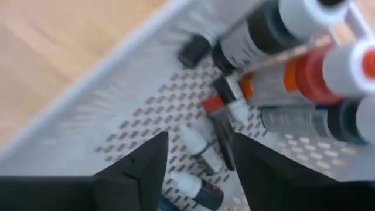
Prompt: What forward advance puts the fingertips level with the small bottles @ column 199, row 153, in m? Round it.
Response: ~0.04 m

